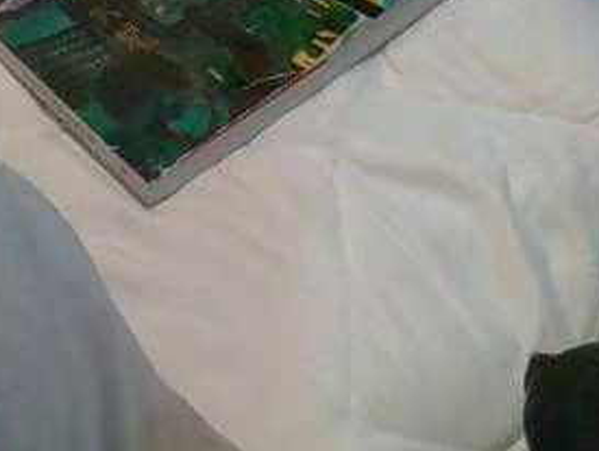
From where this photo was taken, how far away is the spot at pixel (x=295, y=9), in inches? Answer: 12.7 in
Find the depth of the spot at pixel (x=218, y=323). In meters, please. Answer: 0.275 m
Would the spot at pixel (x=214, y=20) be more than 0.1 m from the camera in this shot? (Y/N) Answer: Y
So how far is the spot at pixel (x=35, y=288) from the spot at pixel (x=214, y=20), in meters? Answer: 0.180 m
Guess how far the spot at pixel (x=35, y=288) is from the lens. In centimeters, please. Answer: 15.5 cm
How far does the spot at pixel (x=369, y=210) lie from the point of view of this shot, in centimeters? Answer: 30.6 cm
